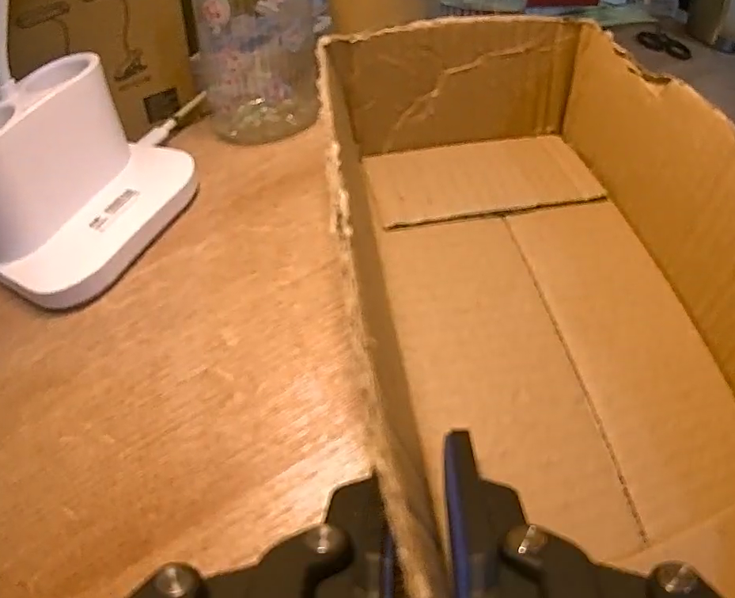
Operator: Compute the depth of pixel (158, 86) in camera coordinates. [cm] Round it. Say it as you would aloud.
Robot: Twenty-five centimetres
Operator: distance from camera to pixel (81, 276) (cm)? Round it. Say it as you would aloud.
Robot: Seventeen centimetres
Operator: Now find how far the cardboard box at (581, 321) is from pixel (68, 272). [cm] Round it. Say it as you would aloud.
Robot: Twenty centimetres
Operator: What distance is the cardboard box at (581, 321) from the camera at (cm)? Round it. Say it as you would aloud.
Robot: Sixteen centimetres
Operator: Judge whether pixel (373, 66) lies more than 10 centimetres away from the camera. Answer yes or no.
Robot: Yes
